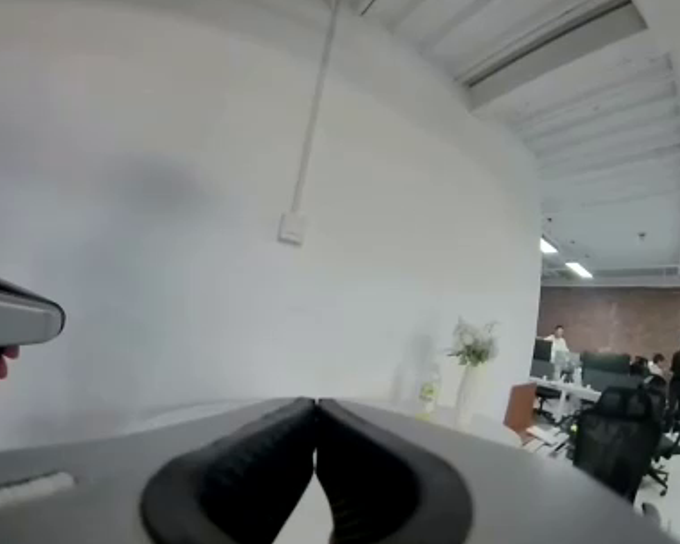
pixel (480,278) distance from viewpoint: 56 inches.
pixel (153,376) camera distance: 26 inches.
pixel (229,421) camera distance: 3 inches.
